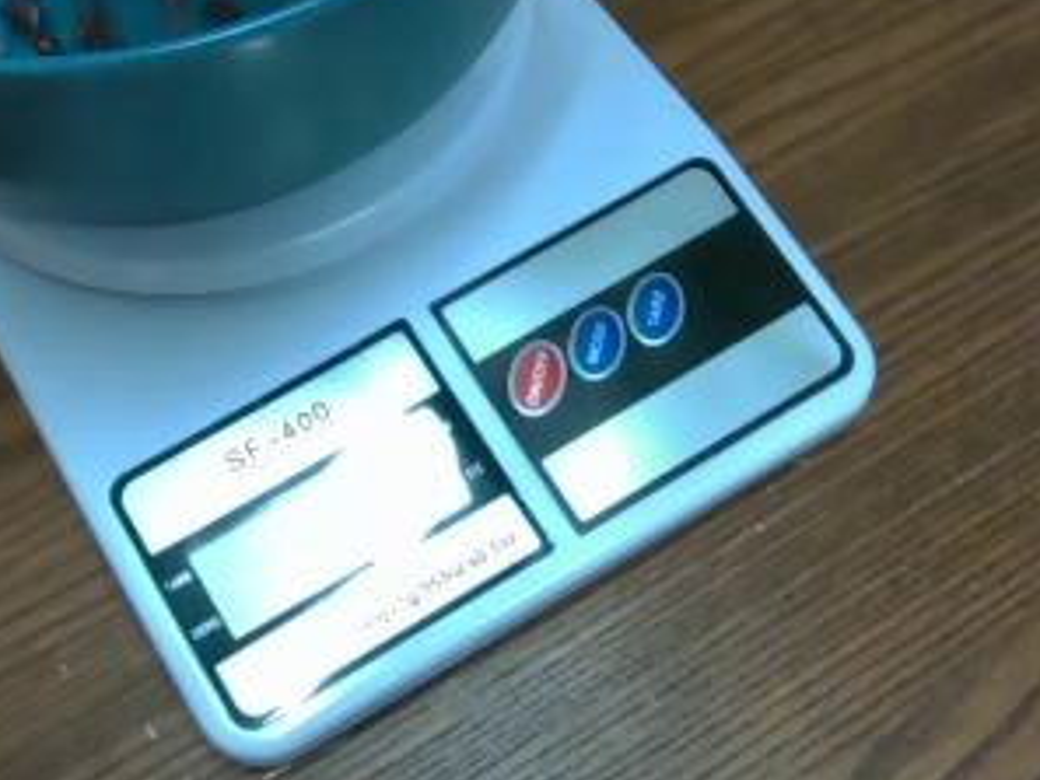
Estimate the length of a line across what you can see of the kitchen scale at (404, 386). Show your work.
True span ~ 15.1 cm
Opposite edges: (63, 474), (699, 119)
Span in pixels = sqrt((699 - 63)**2 + (474 - 119)**2) = 728 px
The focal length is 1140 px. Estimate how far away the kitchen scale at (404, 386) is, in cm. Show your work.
Depth = focal length * true span / span in pixels = 1140 * 15.1 / 728 = 23.6 cm
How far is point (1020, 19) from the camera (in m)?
0.273
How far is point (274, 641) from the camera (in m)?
0.212
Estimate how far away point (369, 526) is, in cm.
21.8
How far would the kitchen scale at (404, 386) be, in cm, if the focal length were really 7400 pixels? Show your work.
Depth = focal length * true span / span in pixels = 7400 * 15.1 / 728 = 153.5 cm
